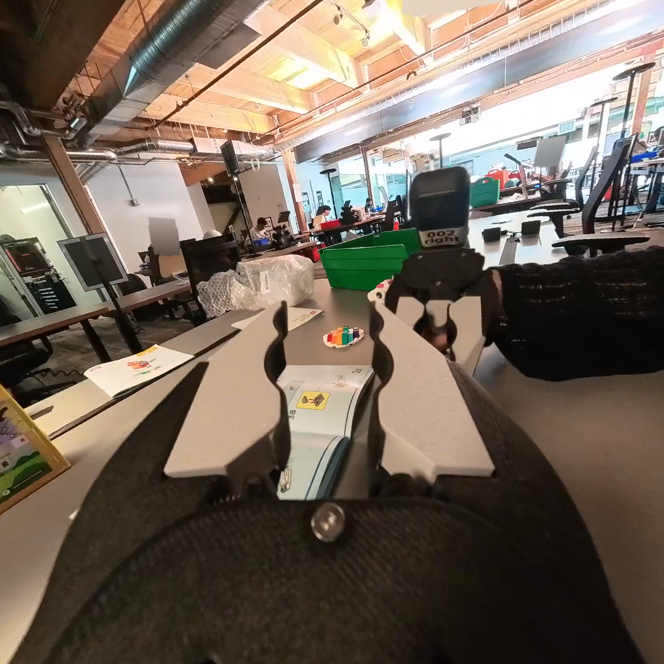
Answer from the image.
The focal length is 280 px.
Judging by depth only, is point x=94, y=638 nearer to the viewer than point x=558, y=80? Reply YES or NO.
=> YES.
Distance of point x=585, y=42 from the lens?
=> Maybe 3.93m.
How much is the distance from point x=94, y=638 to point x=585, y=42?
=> Looks like 6.72m.
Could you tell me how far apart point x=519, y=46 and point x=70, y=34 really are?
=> Roughly 5.60m in a straight line.
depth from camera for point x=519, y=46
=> Roughly 4.12m.
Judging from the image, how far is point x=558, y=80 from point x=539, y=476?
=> Close to 7.01m.
